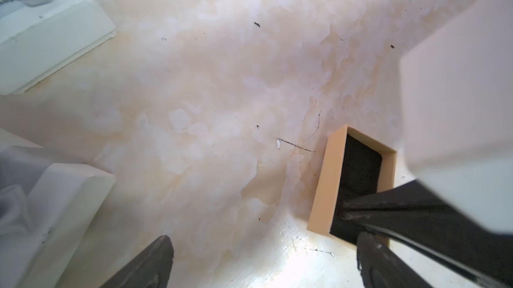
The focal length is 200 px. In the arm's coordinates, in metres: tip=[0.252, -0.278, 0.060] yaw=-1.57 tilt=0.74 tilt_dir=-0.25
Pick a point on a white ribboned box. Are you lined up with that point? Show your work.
White ribboned box: at (42, 40)
Spot straight below the gripper: (248, 227)
Gap right in the picture ≈ -0.126 m
Gap up in the picture ≈ 0.104 m
Picture right, in the arm's axes = (cos(yaw), sin(yaw)) = (cos(-1.57), sin(-1.57)) = (0.001, -1.000)
Picture up, in the arm's axes = (-sin(yaw), cos(yaw)) = (1.000, 0.001)
Move = gap right * picture right + gap up * picture up = -0.126 * (0.001, -1.000) + 0.104 * (1.000, 0.001) = (0.104, 0.126) m
New position = tip + move = (0.252, -0.278) + (0.104, 0.126) = (0.356, -0.152) m
Length of the move = sqrt(0.104^2 + 0.126^2) = 0.163 m
Lined up (within 0.02 m)? 0.163 >= 0.02, so no
